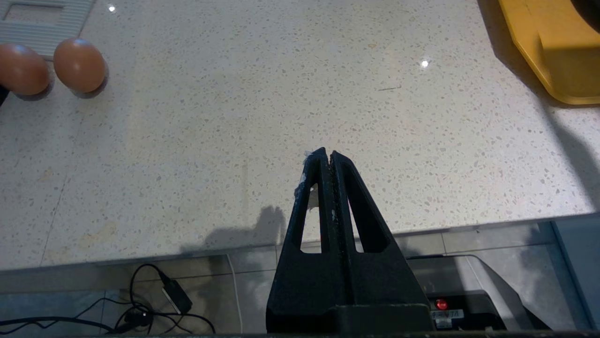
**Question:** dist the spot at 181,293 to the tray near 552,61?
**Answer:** 115.6 cm

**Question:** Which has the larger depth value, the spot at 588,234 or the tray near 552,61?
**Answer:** the spot at 588,234

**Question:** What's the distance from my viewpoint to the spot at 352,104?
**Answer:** 32.4 cm

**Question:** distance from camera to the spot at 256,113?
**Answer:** 32.5 cm

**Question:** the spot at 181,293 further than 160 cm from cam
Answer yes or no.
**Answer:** no

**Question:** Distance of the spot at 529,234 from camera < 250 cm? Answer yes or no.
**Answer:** yes

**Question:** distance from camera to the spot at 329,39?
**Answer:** 35.7 cm

